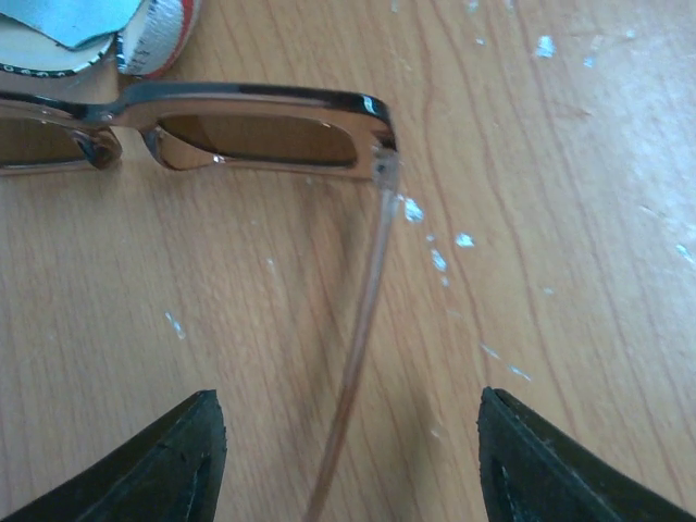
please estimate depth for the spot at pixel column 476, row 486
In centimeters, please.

11.4 centimeters

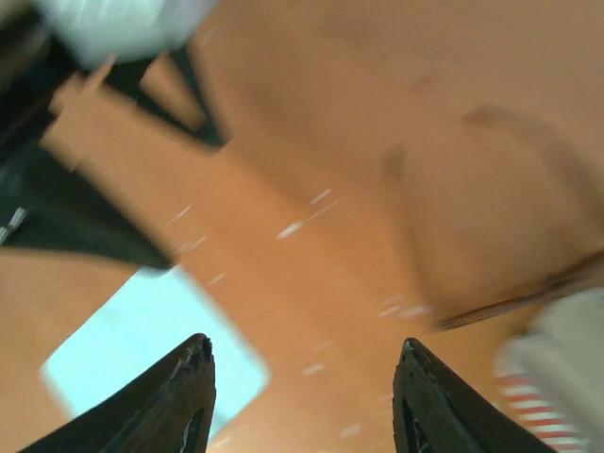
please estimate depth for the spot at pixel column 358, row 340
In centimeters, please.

27.5 centimeters

